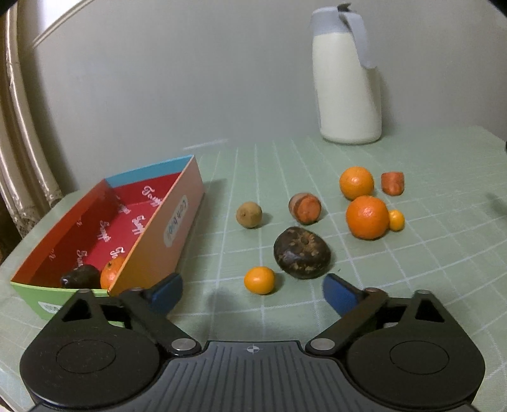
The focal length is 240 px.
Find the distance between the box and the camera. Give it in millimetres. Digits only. 227
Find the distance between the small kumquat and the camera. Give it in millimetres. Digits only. 163
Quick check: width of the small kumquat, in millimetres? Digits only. 23
